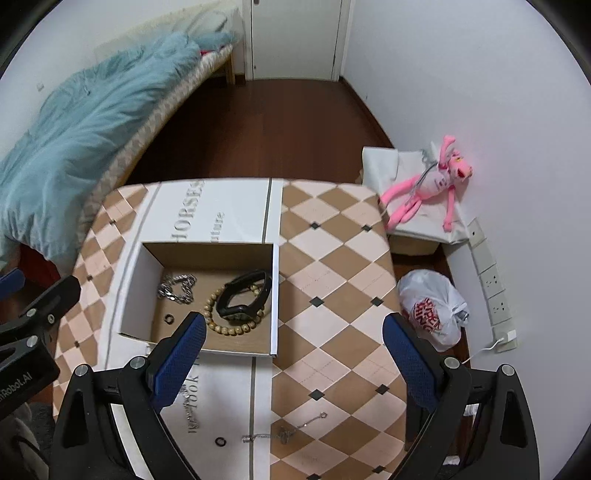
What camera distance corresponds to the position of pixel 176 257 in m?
0.272

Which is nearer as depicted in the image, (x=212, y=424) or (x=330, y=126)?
(x=212, y=424)

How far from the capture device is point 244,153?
1.109 metres

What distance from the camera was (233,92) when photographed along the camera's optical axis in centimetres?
155.9

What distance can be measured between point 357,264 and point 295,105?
1.558 metres

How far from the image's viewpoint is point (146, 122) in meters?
0.540

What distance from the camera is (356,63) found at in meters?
1.345

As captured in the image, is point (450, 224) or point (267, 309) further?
point (450, 224)

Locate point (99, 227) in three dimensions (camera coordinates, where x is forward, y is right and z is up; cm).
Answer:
(32.7, -38.4, 4.7)

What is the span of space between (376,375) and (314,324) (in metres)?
0.105

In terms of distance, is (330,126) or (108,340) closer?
(108,340)

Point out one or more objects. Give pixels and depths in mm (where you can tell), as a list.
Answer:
- table (332, 258): 320 mm
- dark ring (220, 441)
- thin chain (284, 433)
- white printed sheet (229, 206): 358 mm
- silver chain (177, 288)
- open cardboard box (275, 295): 217 mm

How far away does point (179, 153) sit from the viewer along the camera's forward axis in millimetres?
1105

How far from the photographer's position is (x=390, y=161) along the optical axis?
0.805 meters

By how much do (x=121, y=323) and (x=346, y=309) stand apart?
0.901ft

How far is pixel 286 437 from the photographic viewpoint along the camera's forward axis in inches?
7.86

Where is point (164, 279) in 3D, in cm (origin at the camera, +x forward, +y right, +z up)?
(28.5, -18.4, -4.0)

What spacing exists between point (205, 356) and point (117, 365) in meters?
0.145
